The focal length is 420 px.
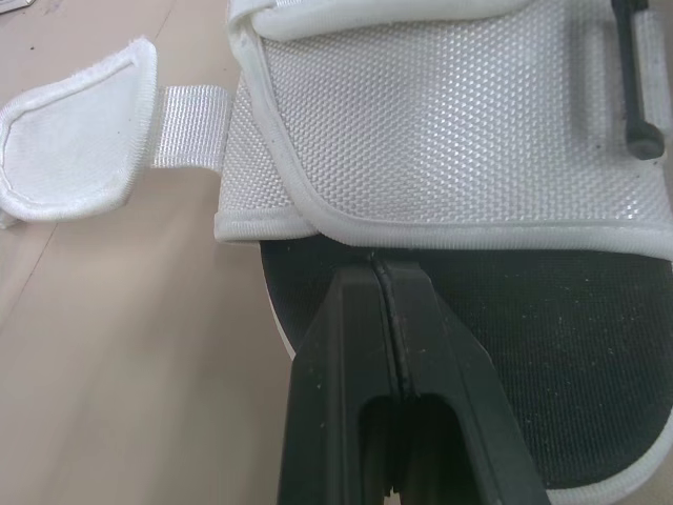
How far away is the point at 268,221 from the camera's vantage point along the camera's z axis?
0.104 metres

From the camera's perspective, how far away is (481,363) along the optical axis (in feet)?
0.204

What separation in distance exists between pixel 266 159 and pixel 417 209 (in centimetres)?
4.4

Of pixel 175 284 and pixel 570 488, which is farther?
pixel 175 284

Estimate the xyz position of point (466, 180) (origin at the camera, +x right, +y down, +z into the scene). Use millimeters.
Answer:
(27, -15, 87)

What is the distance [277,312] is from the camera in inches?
4.28

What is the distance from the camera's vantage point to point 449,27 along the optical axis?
0.091 meters

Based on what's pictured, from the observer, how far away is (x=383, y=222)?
0.091m

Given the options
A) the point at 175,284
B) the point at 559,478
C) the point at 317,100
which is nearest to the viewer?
the point at 559,478

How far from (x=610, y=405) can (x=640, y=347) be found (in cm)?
1.4

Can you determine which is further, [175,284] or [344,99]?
[175,284]

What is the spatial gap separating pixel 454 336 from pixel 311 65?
0.250 ft

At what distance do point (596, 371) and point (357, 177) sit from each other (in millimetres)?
64

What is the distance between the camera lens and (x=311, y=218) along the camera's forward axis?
0.097m

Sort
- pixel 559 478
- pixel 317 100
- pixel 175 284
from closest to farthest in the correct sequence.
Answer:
pixel 559 478 < pixel 317 100 < pixel 175 284

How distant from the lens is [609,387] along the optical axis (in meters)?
0.081

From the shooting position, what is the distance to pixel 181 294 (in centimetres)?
14.6

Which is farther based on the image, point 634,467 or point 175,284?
point 175,284

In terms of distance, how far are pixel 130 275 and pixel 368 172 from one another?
0.108m

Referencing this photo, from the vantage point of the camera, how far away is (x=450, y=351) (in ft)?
0.201

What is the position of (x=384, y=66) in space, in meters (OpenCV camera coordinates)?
(0.011, -0.044, 0.098)

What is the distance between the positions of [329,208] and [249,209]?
2.4 centimetres

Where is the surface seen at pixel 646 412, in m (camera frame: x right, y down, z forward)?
(0.059, 0.031, 0.078)
